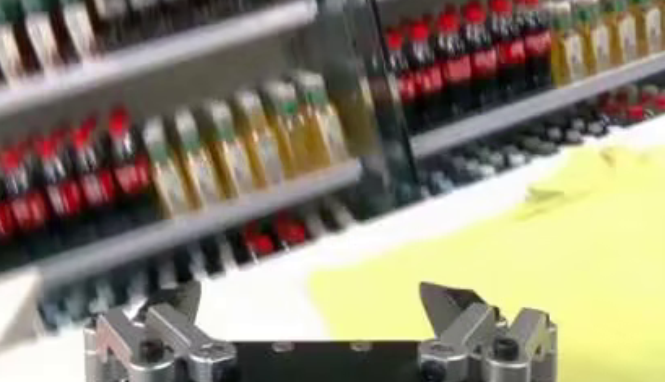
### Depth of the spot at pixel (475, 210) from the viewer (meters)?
Approximately 0.628m.

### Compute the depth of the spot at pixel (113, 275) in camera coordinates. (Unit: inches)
Approximately 48.8in.

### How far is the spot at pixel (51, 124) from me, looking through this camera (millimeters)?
Approximately 1243mm.

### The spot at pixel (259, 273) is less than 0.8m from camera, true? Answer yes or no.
Yes.

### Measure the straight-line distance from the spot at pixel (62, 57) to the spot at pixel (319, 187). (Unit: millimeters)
Approximately 581mm.

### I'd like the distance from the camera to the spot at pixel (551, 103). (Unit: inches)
Approximately 49.9in.

